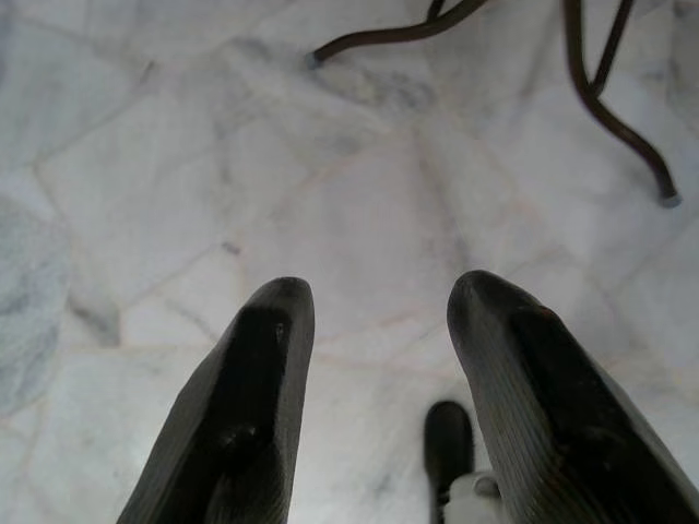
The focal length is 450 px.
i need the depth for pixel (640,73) 81.1 centimeters
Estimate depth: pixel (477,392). 8.8 centimeters
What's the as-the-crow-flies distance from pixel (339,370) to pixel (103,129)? 62.3 centimeters
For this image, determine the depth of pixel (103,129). 81.7 centimeters
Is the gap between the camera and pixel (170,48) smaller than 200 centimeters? Yes
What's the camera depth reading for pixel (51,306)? 71.8 centimeters
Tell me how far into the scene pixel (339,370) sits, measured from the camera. 66.1 centimeters
